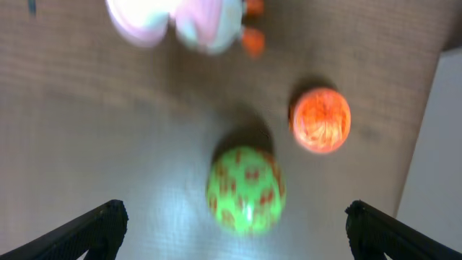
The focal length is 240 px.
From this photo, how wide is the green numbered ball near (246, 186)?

Around 6.0 centimeters.

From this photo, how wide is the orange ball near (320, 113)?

Around 5.3 centimeters.

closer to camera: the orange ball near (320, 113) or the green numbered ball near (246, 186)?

The green numbered ball.

